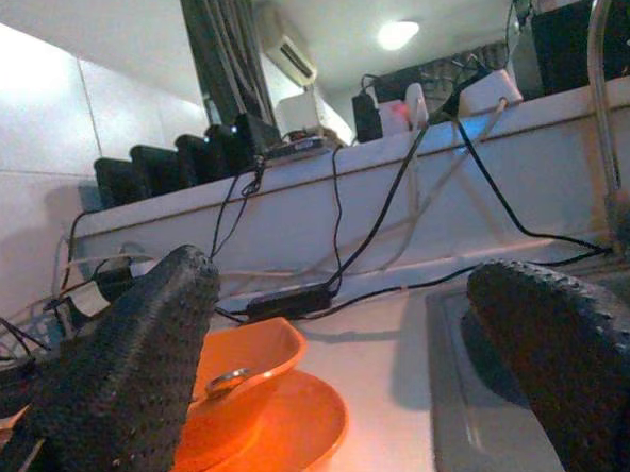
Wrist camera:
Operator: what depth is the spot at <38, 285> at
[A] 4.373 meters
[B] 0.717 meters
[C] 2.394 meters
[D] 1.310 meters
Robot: B
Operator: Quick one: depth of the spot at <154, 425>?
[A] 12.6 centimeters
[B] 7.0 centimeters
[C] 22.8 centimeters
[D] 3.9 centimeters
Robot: B
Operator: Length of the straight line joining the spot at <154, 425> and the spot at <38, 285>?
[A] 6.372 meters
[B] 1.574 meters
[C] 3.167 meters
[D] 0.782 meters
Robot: D
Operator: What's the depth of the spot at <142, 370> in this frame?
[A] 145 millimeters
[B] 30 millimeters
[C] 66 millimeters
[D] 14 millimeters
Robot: C
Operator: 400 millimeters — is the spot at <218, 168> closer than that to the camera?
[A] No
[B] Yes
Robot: A
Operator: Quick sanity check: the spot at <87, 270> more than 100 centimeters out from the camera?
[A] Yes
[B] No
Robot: B
